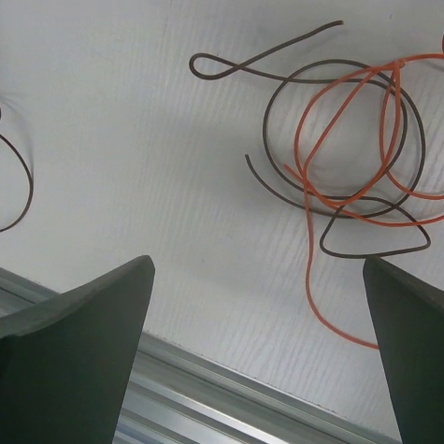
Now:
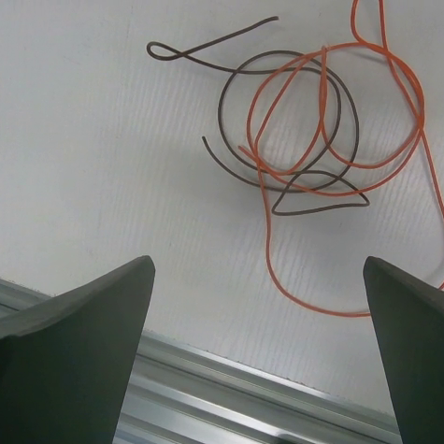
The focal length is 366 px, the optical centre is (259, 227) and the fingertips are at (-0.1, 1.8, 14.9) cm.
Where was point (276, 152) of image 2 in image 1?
[326, 173]
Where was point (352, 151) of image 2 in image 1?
[414, 179]
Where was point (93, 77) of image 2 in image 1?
[125, 76]
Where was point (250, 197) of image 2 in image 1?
[293, 219]
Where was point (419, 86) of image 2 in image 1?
out of view
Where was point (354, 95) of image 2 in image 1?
[423, 115]
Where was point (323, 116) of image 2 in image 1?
[385, 137]
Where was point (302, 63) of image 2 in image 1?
[367, 76]
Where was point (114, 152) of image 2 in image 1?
[145, 160]
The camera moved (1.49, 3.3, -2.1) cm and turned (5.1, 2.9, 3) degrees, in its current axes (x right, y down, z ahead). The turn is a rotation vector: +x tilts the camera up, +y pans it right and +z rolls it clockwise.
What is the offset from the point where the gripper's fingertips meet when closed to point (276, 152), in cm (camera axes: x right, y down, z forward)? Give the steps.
Match in image 1: (326, 173)
Lens distortion: small
With the camera's turn undone = (326, 173) rotated by (-5.1, -2.9, -3) degrees = (304, 203)
Disparity in y = 203 - 152 = 51 px
Pixels from centre = 203 - 227 = -24 px
Depth = (focal length × move down - pixels from centre × move ahead) / disparity = (366 × 3.3 - (-24) × (-2.1)) / 51 = (1207.8 - 50.4) / 51 = 1157.4 / 51 = 22.7 cm
Right of the camera = (x - centre x) × depth / focal length = (276 - 259) × 22.7 / 366 = 1.1 cm
Down from the camera = (y - centre y) × depth / focal length = (152 - 227) × 22.7 / 366 = -4.7 cm
Offset = (right, down, depth) - fingertips = (1.1, -4.7, 22.7) - (-0.1, 1.8, 14.9) = (1.2, -6.5, 7.8) cm
If I closed now, would that point be between the fingertips? no
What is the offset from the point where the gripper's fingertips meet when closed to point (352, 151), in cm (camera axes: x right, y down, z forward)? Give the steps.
Match in image 1: (414, 179)
Lens distortion: small
With the camera's turn undone = (414, 179) rotated by (-5.1, -2.9, -3) degrees = (390, 205)
Disparity in y = 205 - 151 = 54 px
Pixels from centre = 205 - 227 = -22 px
Depth = (focal length × move down - pixels from centre × move ahead) / disparity = (366 × 3.3 - (-22) × (-2.1)) / 54 = (1207.8 - 46.2) / 54 = 1161.6 / 54 = 21.5 cm
Right of the camera = (x - centre x) × depth / focal length = (352 - 259) × 21.5 / 366 = 5.5 cm
Down from the camera = (y - centre y) × depth / focal length = (151 - 227) × 21.5 / 366 = -4.5 cm
Offset = (right, down, depth) - fingertips = (5.5, -4.5, 21.5) - (-0.1, 1.8, 14.9) = (5.6, -6.3, 6.6) cm
If I closed now, would that point be between the fingertips? no
